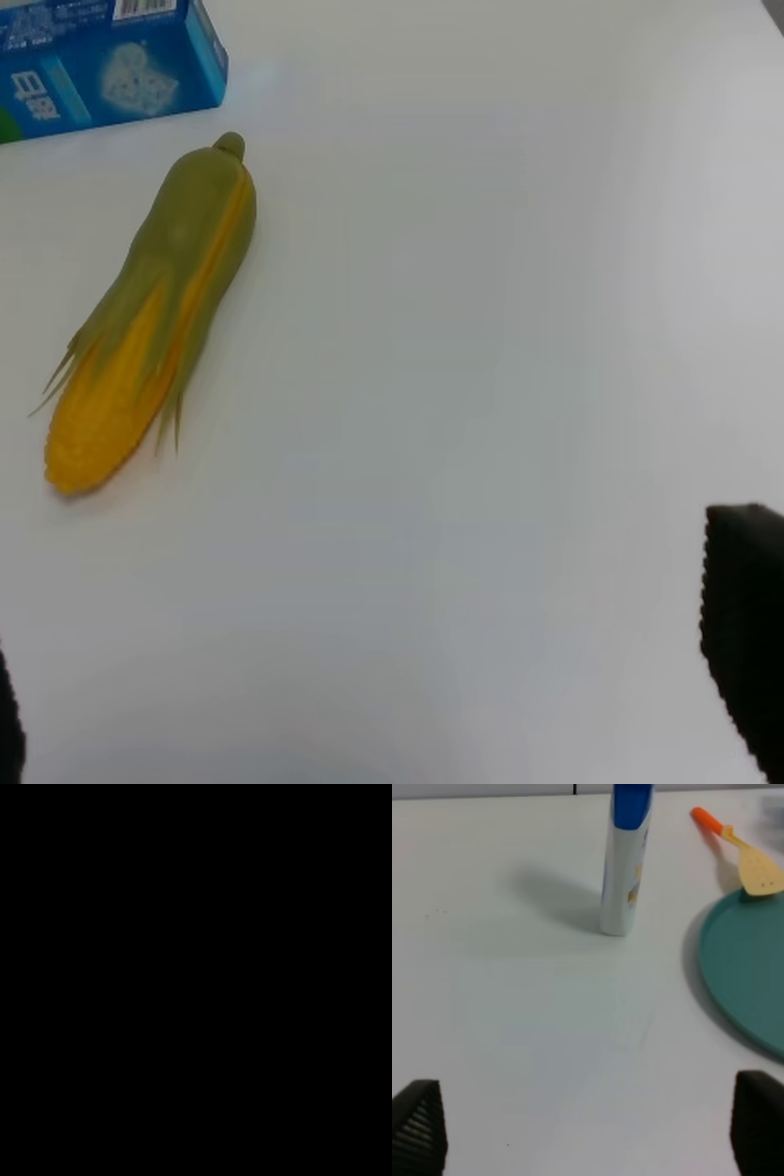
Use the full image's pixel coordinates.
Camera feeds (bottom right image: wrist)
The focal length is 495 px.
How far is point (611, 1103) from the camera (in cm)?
35.4
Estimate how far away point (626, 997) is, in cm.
41.9
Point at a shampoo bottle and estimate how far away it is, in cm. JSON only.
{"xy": [624, 862], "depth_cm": 40.0}
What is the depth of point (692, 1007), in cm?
41.4
